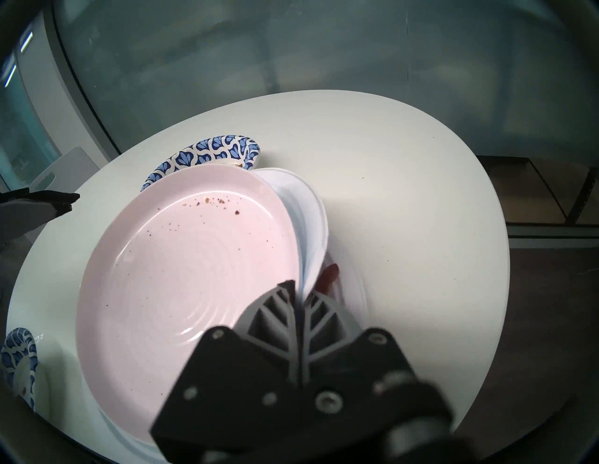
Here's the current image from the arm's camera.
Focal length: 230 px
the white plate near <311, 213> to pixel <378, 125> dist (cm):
31.1
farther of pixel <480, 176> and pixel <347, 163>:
pixel <347, 163>
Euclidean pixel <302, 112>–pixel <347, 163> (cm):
24.4
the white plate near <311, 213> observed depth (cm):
14.0
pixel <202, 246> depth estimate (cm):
16.6
